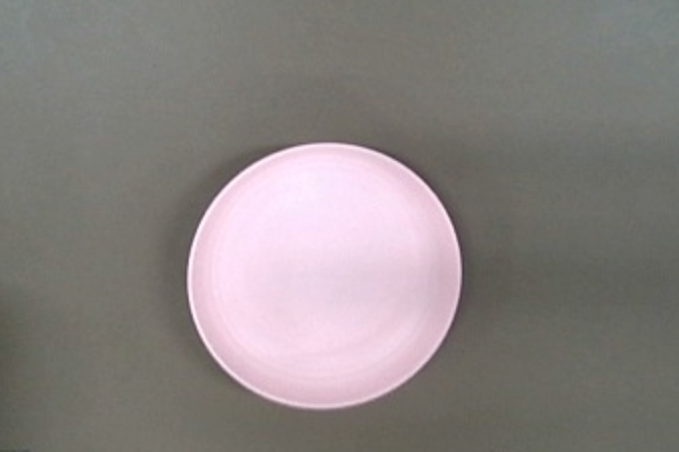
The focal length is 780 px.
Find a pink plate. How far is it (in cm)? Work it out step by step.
Location: (326, 260)
Opposite edges: (189, 275), (461, 275)
Size in pixels = 461 - 189 = 272 px
Real size: about 19.7 cm
Distance from the camera = focal length * real size / size in pixels = 780 * 19.7 / 272 = 56.5 cm
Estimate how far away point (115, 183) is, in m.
0.559
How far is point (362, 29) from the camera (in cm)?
55.2
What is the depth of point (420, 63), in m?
0.559
